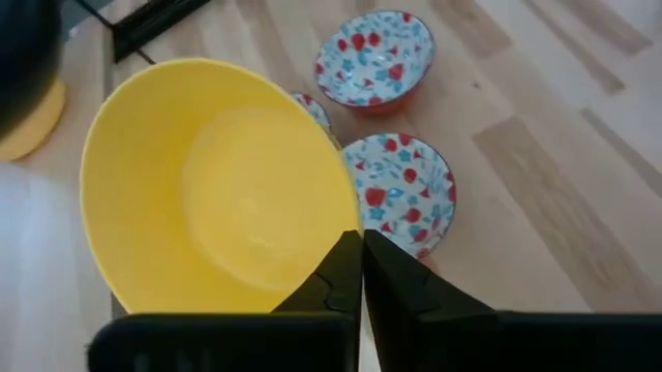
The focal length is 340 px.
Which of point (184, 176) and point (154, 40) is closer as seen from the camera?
point (184, 176)

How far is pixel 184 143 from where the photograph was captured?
0.157 metres

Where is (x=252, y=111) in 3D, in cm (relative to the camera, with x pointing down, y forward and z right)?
(-3.4, 14.6, -3.5)

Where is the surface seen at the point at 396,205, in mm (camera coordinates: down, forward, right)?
(15, 316, 60)

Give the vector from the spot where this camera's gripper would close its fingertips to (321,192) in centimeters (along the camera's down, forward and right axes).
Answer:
(-1.8, 3.2, -1.5)

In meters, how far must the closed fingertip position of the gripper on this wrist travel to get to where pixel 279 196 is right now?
0.059

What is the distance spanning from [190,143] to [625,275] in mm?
314

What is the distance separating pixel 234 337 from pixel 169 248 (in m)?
0.145

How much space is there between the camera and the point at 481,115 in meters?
0.331

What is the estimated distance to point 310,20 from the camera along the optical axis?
46.2 centimetres

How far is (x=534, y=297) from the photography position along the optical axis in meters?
0.264

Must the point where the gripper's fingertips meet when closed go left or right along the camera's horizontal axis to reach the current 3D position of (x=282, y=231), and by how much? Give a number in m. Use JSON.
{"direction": "left", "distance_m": 0.034}

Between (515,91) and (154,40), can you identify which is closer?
(515,91)

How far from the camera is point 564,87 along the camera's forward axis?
1.026 feet

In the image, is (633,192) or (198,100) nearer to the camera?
(198,100)

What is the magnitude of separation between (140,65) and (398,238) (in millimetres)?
532

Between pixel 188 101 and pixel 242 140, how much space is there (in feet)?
0.090

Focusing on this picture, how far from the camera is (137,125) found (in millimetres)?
138

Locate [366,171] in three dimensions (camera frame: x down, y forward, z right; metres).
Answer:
(-0.017, 0.319, 0.032)

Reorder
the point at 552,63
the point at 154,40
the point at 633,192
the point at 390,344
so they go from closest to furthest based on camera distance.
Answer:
1. the point at 390,344
2. the point at 633,192
3. the point at 552,63
4. the point at 154,40

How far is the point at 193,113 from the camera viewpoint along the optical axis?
0.481 ft

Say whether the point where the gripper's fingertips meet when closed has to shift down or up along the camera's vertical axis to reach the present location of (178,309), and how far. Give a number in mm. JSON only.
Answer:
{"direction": "down", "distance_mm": 36}

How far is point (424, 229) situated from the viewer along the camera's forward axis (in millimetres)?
287

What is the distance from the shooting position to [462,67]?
14.03 inches

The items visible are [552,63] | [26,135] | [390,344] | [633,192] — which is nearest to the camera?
[390,344]

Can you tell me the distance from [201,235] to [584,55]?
0.373m

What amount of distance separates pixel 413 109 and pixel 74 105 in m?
0.335
